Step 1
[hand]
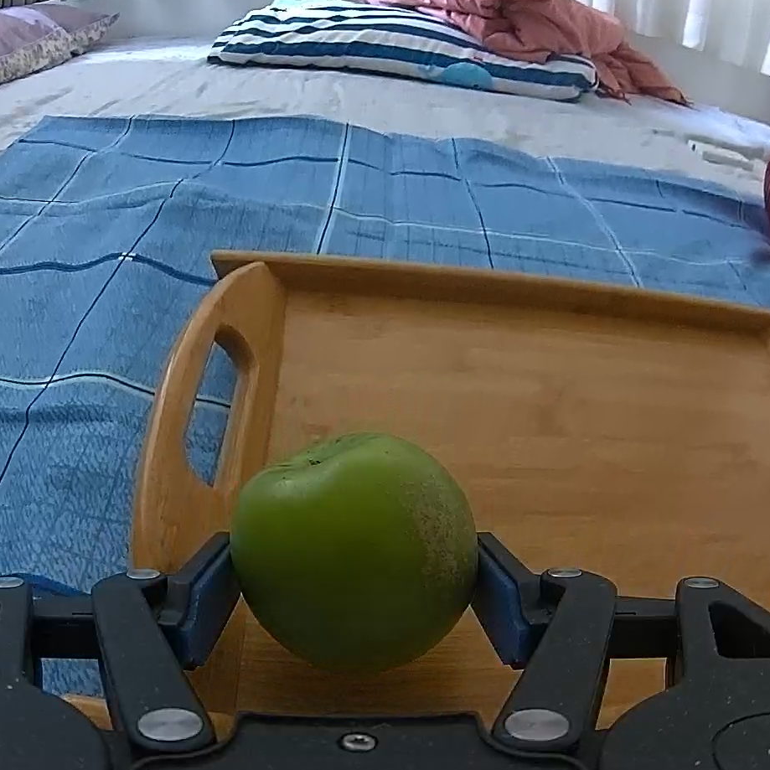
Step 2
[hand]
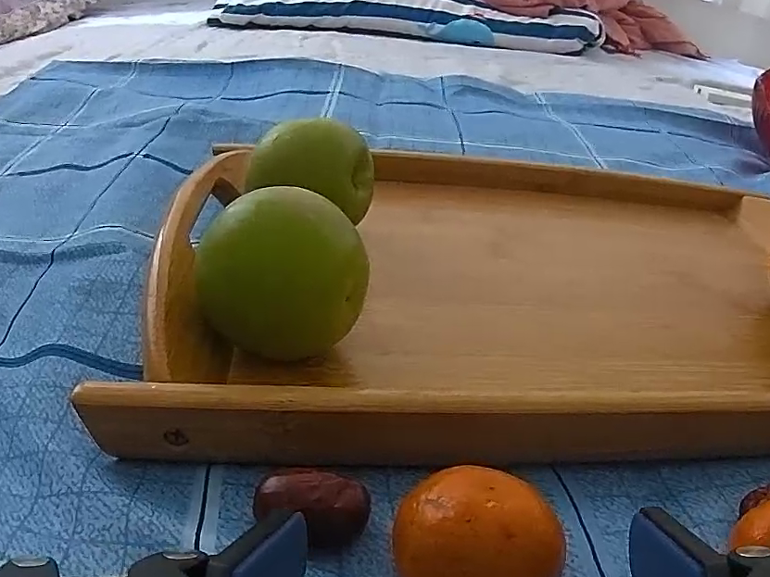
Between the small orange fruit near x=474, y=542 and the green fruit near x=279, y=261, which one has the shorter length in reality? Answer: small orange fruit
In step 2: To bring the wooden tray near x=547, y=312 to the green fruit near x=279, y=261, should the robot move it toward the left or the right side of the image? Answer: left
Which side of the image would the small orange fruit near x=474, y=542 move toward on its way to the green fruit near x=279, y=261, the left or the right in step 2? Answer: left
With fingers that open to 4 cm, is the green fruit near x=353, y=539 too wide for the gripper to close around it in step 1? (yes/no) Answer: yes
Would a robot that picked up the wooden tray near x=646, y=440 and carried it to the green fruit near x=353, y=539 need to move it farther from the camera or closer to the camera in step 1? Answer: closer
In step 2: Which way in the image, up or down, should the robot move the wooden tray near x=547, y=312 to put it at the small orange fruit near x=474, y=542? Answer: down
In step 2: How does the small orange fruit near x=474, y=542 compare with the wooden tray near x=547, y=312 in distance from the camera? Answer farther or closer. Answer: closer
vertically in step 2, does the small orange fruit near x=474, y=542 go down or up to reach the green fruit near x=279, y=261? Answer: up
